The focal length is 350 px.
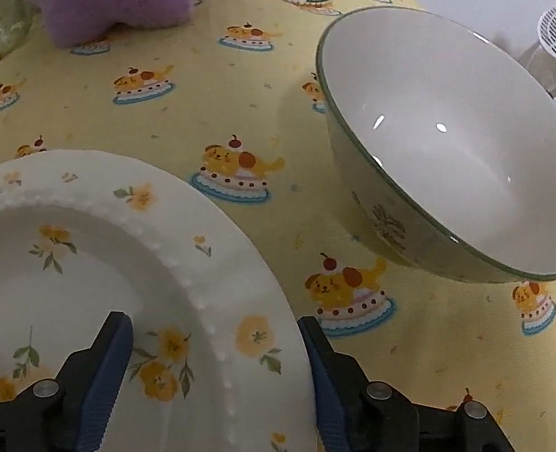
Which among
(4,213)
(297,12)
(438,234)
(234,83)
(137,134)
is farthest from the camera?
(297,12)

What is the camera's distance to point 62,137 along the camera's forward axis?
16.4 centimetres

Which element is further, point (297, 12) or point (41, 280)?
point (297, 12)

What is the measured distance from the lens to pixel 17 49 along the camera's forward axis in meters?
0.21

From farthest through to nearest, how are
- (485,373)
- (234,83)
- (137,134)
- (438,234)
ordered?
1. (234,83)
2. (137,134)
3. (485,373)
4. (438,234)

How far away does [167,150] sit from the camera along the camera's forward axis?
164mm

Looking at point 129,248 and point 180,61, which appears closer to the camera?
point 129,248

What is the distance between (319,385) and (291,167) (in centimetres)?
10.5

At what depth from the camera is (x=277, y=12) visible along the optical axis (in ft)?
0.77

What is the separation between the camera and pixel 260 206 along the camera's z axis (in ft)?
0.51

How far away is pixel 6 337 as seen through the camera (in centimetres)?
10.7

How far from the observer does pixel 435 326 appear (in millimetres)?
138

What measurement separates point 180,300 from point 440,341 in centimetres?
11.2

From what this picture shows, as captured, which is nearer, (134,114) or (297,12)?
(134,114)

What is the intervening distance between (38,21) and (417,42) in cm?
31.1

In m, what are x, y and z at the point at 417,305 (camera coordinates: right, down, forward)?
(0.063, 0.034, 0.141)

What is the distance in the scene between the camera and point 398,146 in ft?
0.49

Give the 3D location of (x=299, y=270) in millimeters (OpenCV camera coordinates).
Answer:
(9, 18, 143)

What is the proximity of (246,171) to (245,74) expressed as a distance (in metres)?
0.07

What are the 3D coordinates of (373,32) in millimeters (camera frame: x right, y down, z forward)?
(42, -78, 122)

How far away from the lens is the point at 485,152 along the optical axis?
14.7cm

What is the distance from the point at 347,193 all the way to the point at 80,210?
0.385 feet

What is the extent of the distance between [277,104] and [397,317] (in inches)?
4.97
